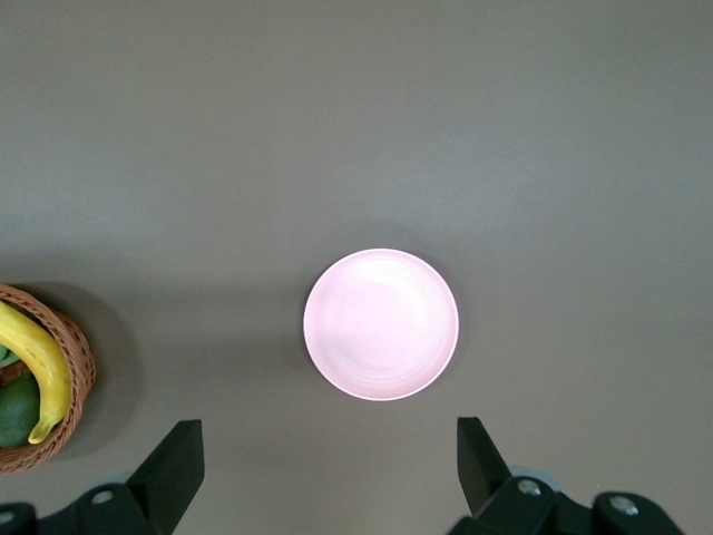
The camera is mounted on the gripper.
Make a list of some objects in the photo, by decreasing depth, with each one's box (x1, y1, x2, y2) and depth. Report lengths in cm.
- pink plate: [303, 249, 459, 400]; 56.3 cm
- brown wicker basket: [0, 284, 96, 475]; 53.2 cm
- green avocado: [0, 374, 40, 448]; 53.0 cm
- yellow banana: [0, 301, 71, 444]; 52.9 cm

